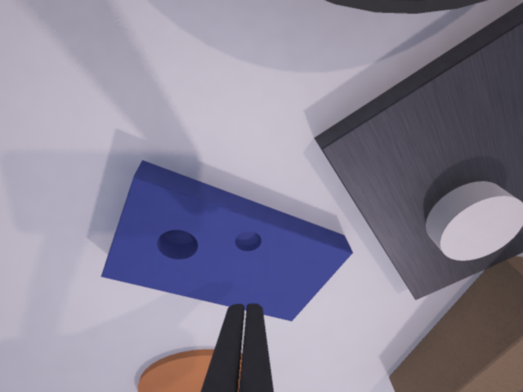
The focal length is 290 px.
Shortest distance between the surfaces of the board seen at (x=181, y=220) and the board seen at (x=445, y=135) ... 11 mm
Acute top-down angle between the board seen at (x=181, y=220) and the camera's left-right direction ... 27°
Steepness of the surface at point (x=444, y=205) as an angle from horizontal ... 90°
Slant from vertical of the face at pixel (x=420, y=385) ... 0°
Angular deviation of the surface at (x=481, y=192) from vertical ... 0°
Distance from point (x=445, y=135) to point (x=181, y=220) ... 99 mm
